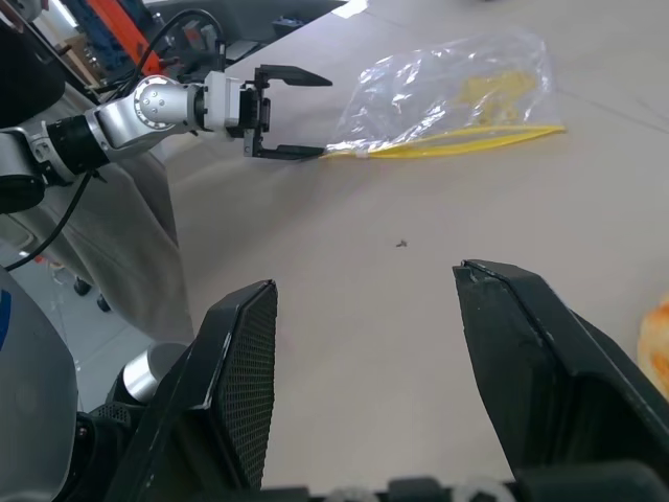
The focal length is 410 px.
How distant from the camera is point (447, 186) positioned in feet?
1.109

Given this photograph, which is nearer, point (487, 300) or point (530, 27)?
point (487, 300)

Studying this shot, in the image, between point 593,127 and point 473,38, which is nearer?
point 593,127

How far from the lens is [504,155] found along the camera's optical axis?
0.339 meters

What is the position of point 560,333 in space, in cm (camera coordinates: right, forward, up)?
(3.6, 6.3, -1.3)

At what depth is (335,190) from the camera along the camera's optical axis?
1.260 ft

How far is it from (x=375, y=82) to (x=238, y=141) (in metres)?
0.179

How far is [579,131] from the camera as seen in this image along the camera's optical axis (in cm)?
32.8

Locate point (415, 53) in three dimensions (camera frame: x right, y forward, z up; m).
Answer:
(0.104, 0.492, 0.235)

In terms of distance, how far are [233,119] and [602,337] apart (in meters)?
0.403

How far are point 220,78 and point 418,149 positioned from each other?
20.8cm

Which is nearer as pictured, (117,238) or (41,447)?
(41,447)

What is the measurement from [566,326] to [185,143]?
56.2 centimetres

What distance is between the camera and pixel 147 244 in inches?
39.50

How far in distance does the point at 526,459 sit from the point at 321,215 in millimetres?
308

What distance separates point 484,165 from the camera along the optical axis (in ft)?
1.110

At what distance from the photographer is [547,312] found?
2.62 inches

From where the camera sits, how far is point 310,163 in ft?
1.398

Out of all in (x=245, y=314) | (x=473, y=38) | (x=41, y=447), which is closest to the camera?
(x=245, y=314)

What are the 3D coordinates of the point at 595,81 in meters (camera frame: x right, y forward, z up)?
(0.237, 0.362, 0.150)

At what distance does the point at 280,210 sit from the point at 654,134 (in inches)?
12.00

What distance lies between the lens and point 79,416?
1.226 ft

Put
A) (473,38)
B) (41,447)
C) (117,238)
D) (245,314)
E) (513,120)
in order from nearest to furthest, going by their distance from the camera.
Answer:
(245,314) → (41,447) → (513,120) → (473,38) → (117,238)
